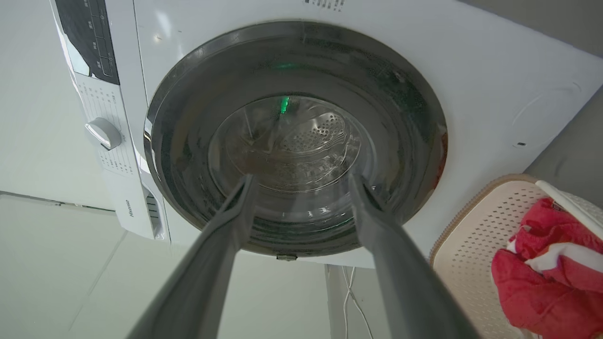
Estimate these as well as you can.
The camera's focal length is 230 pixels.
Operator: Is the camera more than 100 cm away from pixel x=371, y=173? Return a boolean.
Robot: False
